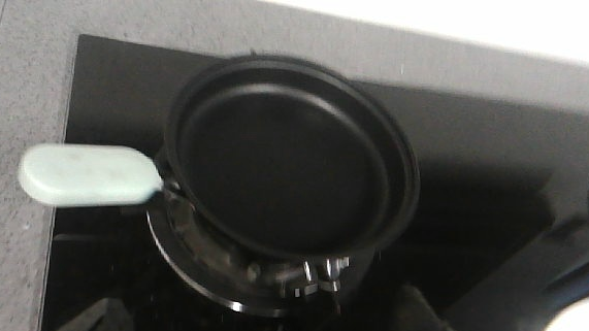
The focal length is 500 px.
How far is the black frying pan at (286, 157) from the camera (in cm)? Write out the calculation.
Actual size ~ 16.3 cm
Edges: (182, 90), (401, 231)
Size in the image = sqrt((401 - 182)**2 + (231 - 90)**2) = 260 px
Distance = focal length * actual size / size in the image = 500 * 16.3 / 260 = 31.3 cm
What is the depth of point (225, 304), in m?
0.341
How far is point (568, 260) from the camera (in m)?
0.454
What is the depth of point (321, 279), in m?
0.318
